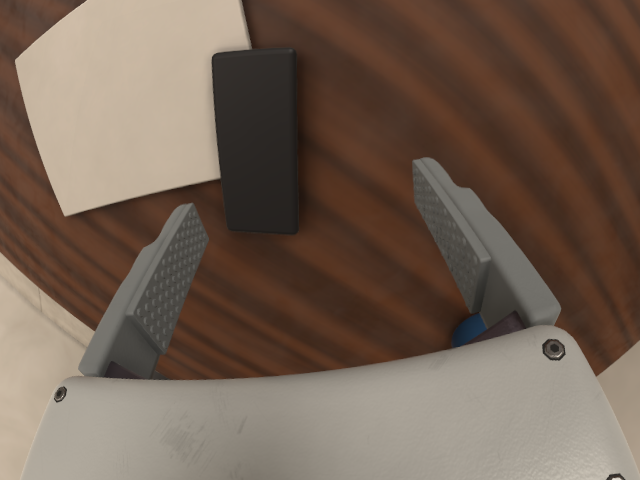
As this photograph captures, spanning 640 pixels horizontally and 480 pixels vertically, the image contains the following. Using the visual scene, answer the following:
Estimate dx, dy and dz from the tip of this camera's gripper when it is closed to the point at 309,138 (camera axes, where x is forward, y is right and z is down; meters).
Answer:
(0.082, 0.000, -0.056)

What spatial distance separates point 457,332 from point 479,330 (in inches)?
1.10

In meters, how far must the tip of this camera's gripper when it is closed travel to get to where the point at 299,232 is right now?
0.124

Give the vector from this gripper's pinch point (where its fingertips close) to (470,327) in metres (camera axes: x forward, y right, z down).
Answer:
(0.137, 0.153, 0.102)

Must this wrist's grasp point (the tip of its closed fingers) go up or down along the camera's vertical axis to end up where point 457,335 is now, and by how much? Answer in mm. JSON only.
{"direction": "down", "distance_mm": 113}

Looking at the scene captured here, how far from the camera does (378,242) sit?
264 mm

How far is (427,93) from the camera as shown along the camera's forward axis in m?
0.200

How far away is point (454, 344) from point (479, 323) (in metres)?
0.035

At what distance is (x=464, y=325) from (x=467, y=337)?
0.016 m

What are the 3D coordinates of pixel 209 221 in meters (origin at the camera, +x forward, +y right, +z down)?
(0.272, -0.097, -0.016)

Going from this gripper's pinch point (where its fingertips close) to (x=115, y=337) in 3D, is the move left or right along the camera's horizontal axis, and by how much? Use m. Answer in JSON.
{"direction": "left", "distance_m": 0.053}

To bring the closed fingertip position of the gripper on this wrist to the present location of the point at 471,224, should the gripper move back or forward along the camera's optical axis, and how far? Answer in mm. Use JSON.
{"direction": "back", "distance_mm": 57}

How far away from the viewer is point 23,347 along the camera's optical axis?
1440mm

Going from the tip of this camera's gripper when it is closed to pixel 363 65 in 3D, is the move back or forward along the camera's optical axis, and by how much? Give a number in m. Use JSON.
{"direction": "forward", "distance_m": 0.051}

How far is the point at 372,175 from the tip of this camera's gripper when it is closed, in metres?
0.107

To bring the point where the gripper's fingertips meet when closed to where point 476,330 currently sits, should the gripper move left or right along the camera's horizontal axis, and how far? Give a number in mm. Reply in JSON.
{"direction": "right", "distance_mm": 156}

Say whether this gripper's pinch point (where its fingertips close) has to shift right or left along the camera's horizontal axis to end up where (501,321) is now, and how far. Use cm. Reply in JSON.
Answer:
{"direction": "right", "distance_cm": 4.9}

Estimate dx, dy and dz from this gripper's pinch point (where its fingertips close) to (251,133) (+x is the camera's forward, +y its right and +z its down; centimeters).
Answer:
(6.6, -4.0, -5.6)

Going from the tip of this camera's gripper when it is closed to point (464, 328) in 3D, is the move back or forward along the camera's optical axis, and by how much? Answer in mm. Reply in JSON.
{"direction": "forward", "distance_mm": 143}

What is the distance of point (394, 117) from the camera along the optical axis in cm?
21.2
